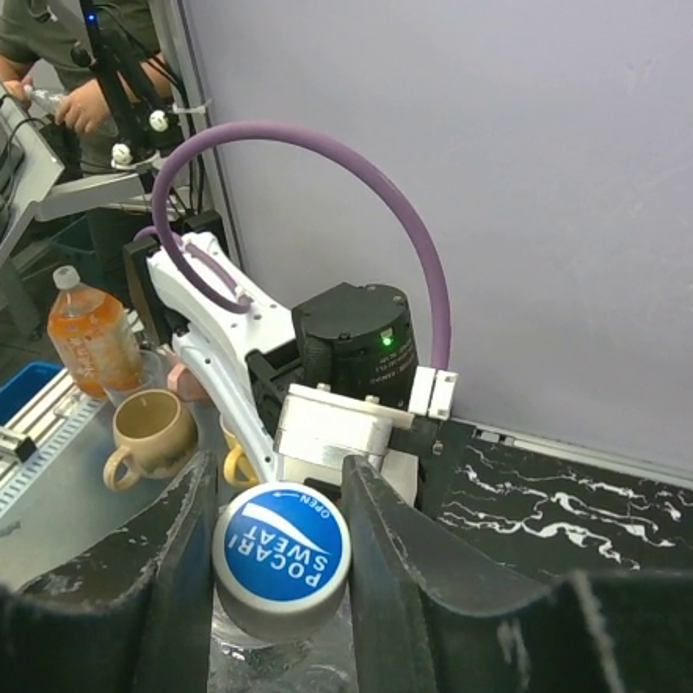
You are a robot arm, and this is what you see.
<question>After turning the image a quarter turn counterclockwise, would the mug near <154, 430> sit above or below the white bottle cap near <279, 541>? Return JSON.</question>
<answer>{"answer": "below"}</answer>
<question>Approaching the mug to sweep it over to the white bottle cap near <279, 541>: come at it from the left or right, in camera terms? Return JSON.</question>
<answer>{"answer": "left"}</answer>
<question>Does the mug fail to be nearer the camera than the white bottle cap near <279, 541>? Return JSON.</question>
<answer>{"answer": "yes"}</answer>
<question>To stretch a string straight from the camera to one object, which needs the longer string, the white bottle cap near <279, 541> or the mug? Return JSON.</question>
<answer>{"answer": "the mug"}</answer>
